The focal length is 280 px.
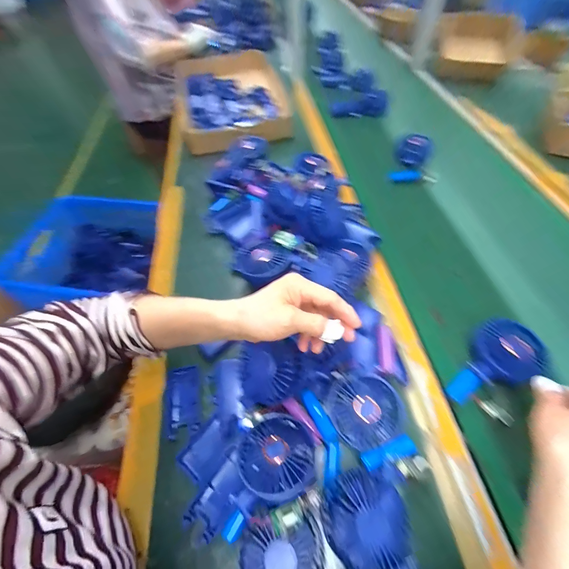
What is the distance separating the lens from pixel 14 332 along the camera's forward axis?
25.2 centimetres

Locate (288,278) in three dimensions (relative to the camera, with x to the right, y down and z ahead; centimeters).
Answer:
(0.4, -0.6, 26.9)

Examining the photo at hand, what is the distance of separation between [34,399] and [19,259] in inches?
52.64

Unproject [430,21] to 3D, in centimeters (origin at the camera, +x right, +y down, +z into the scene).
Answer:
(54.5, -98.0, 104.4)

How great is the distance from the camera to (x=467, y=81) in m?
1.027

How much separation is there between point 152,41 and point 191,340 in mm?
1332

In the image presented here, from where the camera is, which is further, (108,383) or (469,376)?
(108,383)

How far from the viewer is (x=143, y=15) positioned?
3.683 ft

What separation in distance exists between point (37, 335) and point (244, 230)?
0.370 meters

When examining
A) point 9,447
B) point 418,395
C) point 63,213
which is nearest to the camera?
point 9,447

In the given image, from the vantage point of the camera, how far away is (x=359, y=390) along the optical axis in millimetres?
368

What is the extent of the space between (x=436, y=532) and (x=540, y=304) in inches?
17.57

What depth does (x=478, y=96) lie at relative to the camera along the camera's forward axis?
1081mm

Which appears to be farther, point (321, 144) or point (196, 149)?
point (321, 144)

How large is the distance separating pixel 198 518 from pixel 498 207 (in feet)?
2.281

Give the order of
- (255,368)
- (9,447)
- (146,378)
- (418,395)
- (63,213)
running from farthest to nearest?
(63,213)
(146,378)
(418,395)
(255,368)
(9,447)

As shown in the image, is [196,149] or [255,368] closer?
[255,368]

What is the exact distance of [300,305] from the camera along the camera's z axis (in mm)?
270

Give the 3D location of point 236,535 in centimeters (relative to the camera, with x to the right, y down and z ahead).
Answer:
(-5.2, 27.4, 30.6)

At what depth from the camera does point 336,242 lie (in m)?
0.502

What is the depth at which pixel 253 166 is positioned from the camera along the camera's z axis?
61.0 cm

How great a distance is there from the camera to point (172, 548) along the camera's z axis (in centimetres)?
31.1

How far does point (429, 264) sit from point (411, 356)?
0.283 m
